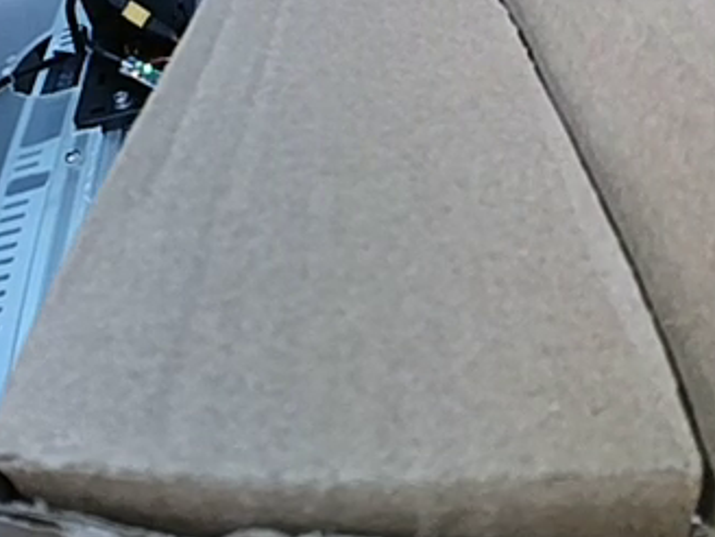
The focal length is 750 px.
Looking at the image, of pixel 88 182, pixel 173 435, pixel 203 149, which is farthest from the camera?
pixel 88 182

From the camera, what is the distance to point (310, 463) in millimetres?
45

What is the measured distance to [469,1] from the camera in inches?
4.22

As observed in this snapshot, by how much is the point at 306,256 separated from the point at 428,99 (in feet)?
0.099

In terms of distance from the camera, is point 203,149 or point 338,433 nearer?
point 338,433

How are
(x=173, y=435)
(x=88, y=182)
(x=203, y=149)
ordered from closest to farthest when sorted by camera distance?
(x=173, y=435) < (x=203, y=149) < (x=88, y=182)

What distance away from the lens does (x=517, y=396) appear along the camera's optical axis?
0.050m

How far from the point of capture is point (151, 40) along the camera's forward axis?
17.31 inches

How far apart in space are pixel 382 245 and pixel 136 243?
0.069 feet

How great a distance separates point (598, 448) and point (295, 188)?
36 millimetres

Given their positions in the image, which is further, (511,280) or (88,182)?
(88,182)

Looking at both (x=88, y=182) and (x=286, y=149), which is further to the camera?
(x=88, y=182)

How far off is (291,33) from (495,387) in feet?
0.209

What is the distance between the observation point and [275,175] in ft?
0.227

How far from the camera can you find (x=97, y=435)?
4.6 centimetres

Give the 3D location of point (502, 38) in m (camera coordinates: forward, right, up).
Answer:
(0.095, 0.020, 0.031)

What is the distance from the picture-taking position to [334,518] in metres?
0.044

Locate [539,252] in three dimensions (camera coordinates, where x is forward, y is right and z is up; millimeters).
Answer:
(61, 15, 1)

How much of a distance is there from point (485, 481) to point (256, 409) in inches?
0.62

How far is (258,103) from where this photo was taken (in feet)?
0.265

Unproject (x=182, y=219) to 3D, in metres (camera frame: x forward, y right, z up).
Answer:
(0.064, -0.015, 0.004)

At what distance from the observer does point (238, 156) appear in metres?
0.072
